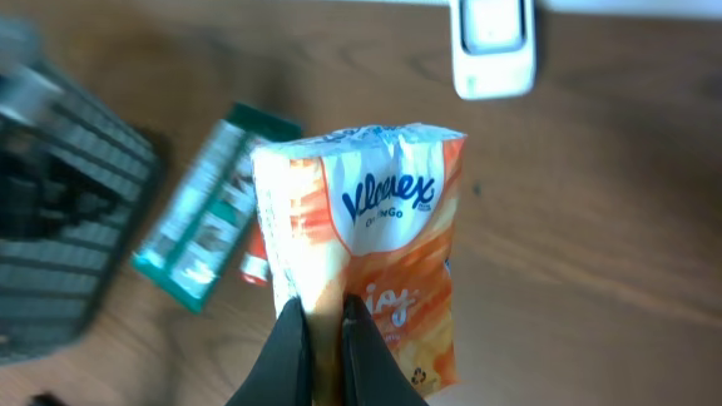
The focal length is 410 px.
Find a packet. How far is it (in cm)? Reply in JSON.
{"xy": [355, 186], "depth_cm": 8.2}
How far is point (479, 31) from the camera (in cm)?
48.4
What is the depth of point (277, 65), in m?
0.666
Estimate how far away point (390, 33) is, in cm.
61.2
